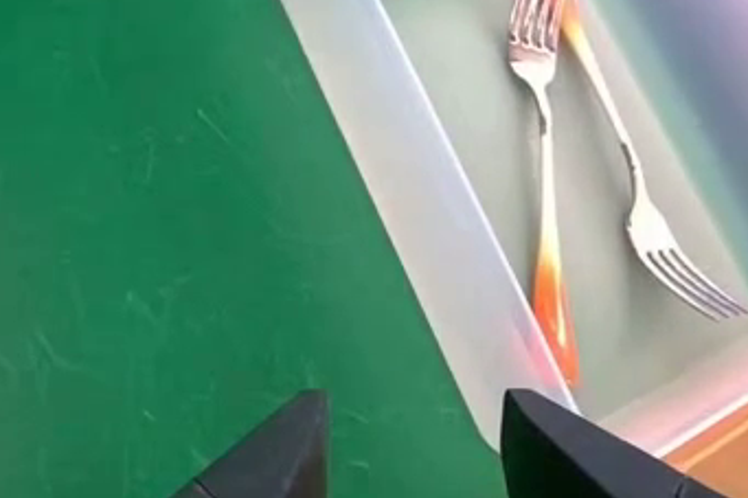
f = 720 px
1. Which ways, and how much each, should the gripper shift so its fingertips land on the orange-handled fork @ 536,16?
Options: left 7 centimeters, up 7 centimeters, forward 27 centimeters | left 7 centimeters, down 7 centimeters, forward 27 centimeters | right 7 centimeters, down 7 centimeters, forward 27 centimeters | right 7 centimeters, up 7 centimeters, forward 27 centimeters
right 7 centimeters, up 7 centimeters, forward 27 centimeters
